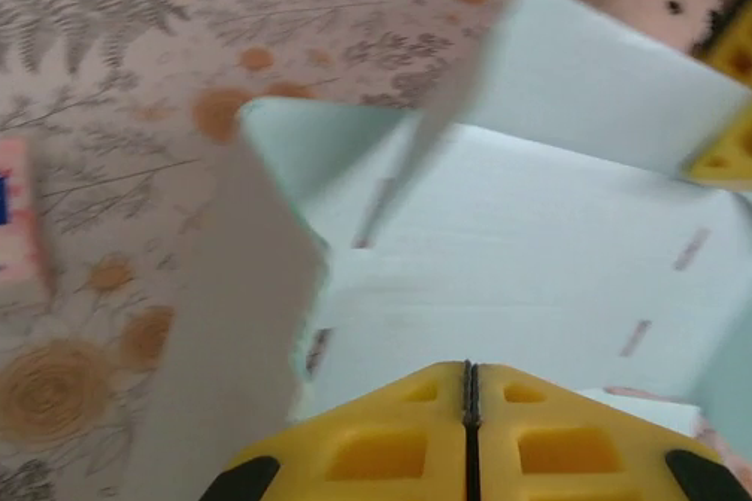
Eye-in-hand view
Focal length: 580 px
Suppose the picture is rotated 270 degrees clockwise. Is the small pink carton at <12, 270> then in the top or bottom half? bottom
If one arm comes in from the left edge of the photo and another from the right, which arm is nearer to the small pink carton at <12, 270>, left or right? left
